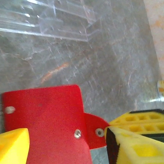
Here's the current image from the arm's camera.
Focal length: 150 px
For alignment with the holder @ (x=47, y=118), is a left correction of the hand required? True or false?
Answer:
true
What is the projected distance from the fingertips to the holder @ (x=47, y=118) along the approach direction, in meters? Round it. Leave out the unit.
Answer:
0.05
